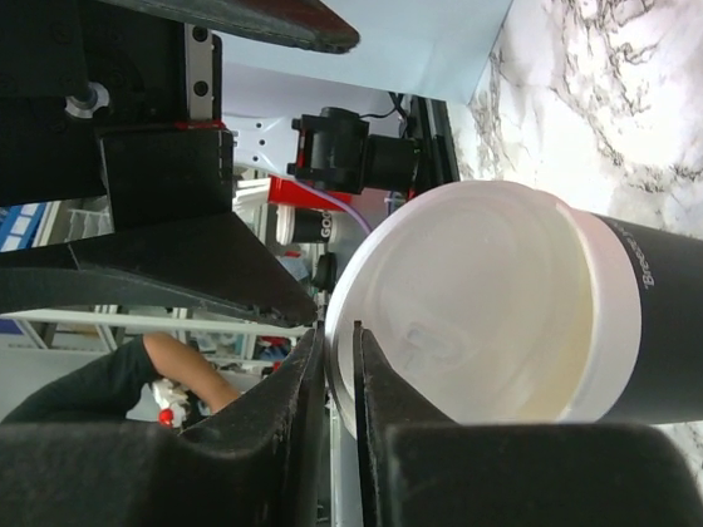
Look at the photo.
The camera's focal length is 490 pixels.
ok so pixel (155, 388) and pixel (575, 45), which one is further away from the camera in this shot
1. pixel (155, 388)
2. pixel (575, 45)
1. pixel (155, 388)
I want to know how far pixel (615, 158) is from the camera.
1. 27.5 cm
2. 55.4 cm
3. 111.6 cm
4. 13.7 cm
1. 27.5 cm
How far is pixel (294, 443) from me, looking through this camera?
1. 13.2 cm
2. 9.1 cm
2. 9.1 cm
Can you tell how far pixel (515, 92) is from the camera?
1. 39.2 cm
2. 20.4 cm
1. 39.2 cm
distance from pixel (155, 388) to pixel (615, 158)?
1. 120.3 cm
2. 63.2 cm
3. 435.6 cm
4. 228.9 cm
1. 120.3 cm
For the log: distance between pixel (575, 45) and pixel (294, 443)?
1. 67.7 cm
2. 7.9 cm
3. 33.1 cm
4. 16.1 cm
3. 33.1 cm
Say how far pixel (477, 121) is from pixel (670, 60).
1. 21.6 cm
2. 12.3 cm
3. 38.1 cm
1. 21.6 cm
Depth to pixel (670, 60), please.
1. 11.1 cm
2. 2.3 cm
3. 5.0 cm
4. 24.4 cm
4. 24.4 cm
